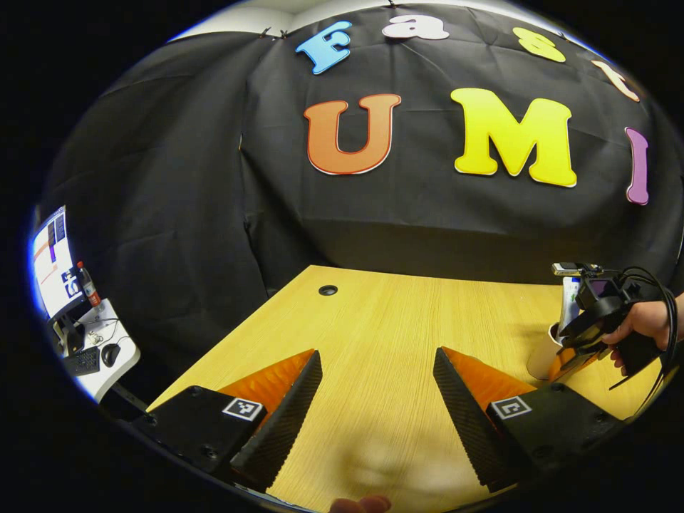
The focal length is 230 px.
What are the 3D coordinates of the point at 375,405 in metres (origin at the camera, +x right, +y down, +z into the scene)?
(0.037, 0.242, 0.261)

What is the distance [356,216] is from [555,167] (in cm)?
58.6

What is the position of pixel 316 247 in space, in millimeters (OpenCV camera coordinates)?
(-81, -32, 720)

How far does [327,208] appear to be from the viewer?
655mm

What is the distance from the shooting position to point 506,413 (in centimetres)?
4.9

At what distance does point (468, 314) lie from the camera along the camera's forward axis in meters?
0.420

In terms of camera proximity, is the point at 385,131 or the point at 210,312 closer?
the point at 385,131

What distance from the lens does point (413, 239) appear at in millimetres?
590

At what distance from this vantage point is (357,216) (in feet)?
2.063

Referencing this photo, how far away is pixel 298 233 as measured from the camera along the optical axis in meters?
0.741

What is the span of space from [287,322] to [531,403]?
474 mm

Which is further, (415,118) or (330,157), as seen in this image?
(330,157)

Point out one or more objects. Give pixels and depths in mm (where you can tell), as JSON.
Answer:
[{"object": "toothpaste tube", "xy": [569, 303], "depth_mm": 192}, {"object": "screen", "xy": [52, 260]}, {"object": "cup", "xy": [541, 354], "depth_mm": 218}, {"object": "bench", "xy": [384, 335], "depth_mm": 406}]

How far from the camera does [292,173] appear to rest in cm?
65.9

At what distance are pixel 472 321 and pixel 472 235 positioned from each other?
0.263m

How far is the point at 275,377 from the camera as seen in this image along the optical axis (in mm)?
106

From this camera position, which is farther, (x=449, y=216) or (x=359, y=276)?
(x=359, y=276)

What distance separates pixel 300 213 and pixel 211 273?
386mm
